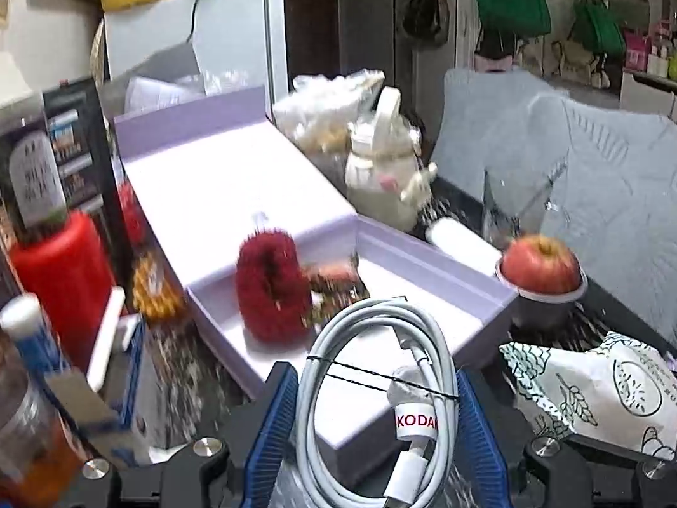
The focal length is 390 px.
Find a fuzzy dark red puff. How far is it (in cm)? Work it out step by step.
Position in the image: (272, 286)
Edge pixels: (258, 233), (285, 343)
Size in pixels = √((285 − 258)² + (343 − 233)²) = 113 px
Real size ≈ 10.3 cm
Depth = focal length × real size / size in pixels = 390 × 10.3 / 113 = 35.5 cm
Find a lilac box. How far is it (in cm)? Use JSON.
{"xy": [213, 171], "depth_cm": 43.4}
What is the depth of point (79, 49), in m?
0.69
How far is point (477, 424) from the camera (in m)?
0.09
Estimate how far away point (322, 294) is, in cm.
35.7
